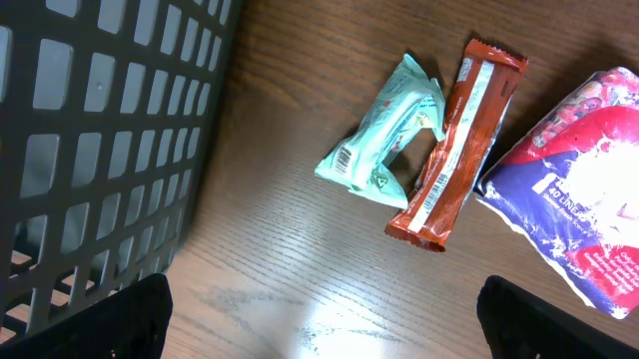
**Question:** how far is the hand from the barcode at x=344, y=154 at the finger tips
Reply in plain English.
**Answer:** The distance separating the barcode at x=344, y=154 from the fingertips is 17.4 centimeters.

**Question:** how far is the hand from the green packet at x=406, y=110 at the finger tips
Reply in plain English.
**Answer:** The distance separating the green packet at x=406, y=110 from the fingertips is 17.9 centimeters.

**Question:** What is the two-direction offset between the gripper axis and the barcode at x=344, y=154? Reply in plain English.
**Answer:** To center the barcode at x=344, y=154 on the tool axis, the gripper moves 1.8 centimeters right and 2.3 centimeters down.

